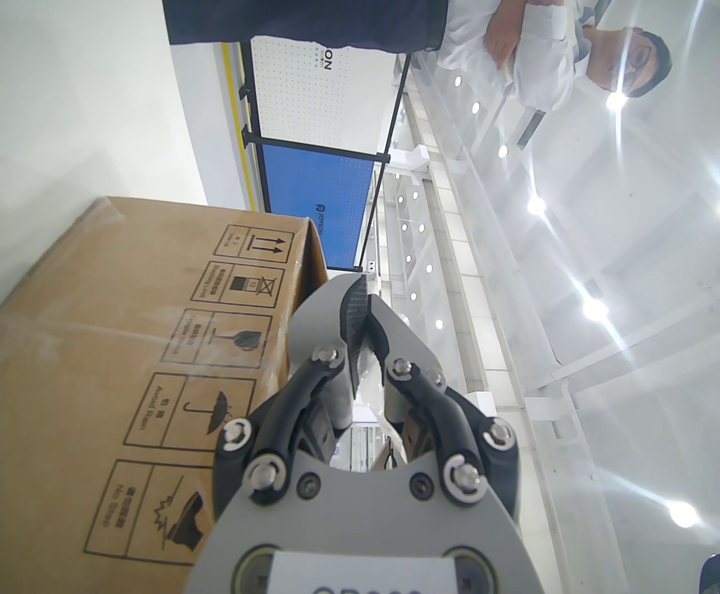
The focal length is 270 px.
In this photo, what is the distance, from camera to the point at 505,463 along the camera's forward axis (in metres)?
0.064

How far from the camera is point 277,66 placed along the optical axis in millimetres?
1746

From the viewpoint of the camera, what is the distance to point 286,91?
1.865 m

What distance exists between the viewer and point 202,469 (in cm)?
10.5

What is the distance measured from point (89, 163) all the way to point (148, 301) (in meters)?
0.133

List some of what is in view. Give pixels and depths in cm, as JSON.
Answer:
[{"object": "box", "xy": [111, 349], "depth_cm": 12.8}]

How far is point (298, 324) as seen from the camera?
0.346 feet

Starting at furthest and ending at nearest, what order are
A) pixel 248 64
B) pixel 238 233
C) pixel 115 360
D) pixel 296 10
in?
pixel 248 64, pixel 296 10, pixel 238 233, pixel 115 360

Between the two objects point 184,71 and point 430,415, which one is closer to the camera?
point 430,415

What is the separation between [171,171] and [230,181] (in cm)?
200.1

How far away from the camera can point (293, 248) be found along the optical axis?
0.631 ft

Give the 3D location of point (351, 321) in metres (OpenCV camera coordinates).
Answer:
(-0.006, 0.010, 0.110)

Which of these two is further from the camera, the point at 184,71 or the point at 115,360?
the point at 184,71

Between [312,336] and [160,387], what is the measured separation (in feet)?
0.273

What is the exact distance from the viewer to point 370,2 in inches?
21.14

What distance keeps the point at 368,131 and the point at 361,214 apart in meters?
0.768

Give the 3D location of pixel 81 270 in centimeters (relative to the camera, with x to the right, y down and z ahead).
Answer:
(-17.3, -1.6, 15.2)

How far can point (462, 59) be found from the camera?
2.090 ft
